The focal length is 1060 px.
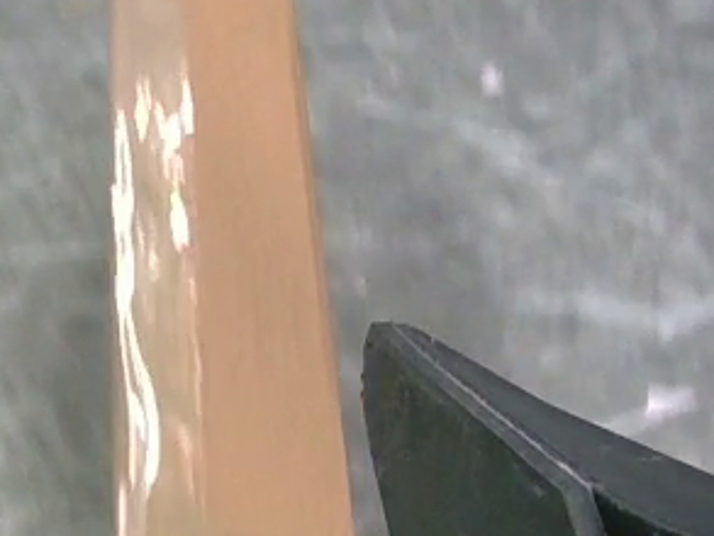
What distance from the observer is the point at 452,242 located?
1.711 ft

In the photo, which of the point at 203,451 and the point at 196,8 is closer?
the point at 203,451

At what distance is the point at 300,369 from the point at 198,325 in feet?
0.099

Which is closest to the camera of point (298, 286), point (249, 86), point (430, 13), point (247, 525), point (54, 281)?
point (247, 525)

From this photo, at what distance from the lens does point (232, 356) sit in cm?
29.0

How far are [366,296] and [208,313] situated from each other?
21.4 centimetres

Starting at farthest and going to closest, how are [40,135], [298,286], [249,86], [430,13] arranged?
[430,13]
[40,135]
[249,86]
[298,286]

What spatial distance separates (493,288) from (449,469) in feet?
1.309

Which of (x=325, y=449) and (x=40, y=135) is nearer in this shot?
(x=325, y=449)

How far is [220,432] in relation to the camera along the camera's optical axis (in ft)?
0.921

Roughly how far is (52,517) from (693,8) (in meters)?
0.416

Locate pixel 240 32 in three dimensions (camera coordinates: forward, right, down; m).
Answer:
(0.338, -0.038, -0.076)

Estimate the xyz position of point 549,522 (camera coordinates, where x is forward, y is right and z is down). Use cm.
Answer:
(9.4, 1.5, 2.1)

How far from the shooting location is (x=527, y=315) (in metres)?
0.510

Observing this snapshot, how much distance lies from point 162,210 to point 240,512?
90 mm

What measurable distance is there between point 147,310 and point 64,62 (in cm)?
29.5

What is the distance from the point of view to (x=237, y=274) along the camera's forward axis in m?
0.301

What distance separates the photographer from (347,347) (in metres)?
0.493

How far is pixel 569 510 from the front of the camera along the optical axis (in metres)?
0.090

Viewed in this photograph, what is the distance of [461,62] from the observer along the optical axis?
56.9 cm

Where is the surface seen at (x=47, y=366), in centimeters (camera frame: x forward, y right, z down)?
(47.1, -14.1, 4.6)

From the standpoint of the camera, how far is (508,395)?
0.388 feet

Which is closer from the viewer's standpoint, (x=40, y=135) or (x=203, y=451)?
(x=203, y=451)
